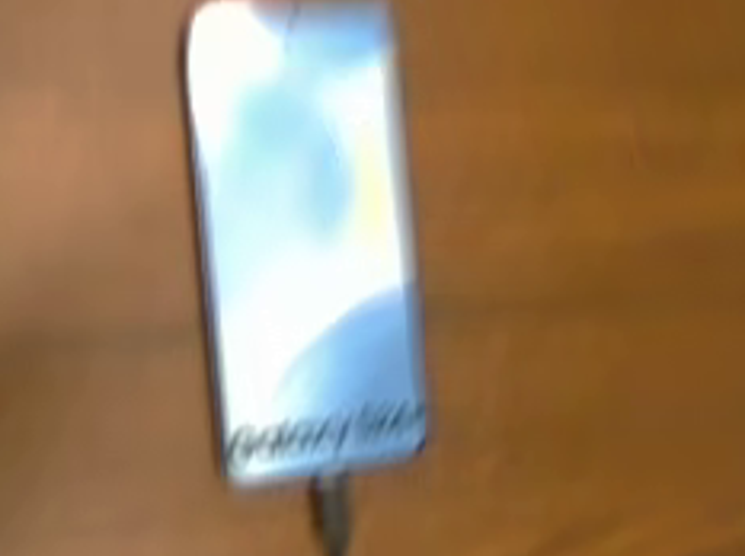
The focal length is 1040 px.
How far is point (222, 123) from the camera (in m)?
0.362
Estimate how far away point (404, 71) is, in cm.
38.9
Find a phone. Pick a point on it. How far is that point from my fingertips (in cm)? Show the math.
Where the fingertips would meet: pixel (213, 500), depth ≈ 9.5 cm
Phone: pixel (289, 55), depth ≈ 37.2 cm
Forward = object depth - fingertip depth = 37.2 - 9.5 = 27.7 cm
Right of the fingertips ≈ 2.4 cm
Down from the fingertips ≈ -6.1 cm
Total distance = √(forward² + right² + down²) = √(27.7² + 2.4² + (-6.1)²) = 28.5 cm
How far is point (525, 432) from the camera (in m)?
0.390
